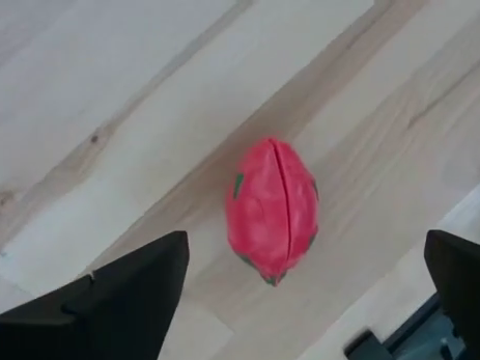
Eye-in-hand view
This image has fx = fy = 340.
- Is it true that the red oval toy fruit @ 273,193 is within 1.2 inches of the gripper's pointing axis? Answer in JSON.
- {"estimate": true}
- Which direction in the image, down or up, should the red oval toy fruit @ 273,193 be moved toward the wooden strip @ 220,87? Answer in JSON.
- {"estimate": "up"}
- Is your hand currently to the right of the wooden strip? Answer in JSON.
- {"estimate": true}
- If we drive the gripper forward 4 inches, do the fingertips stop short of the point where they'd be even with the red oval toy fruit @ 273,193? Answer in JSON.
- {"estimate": false}
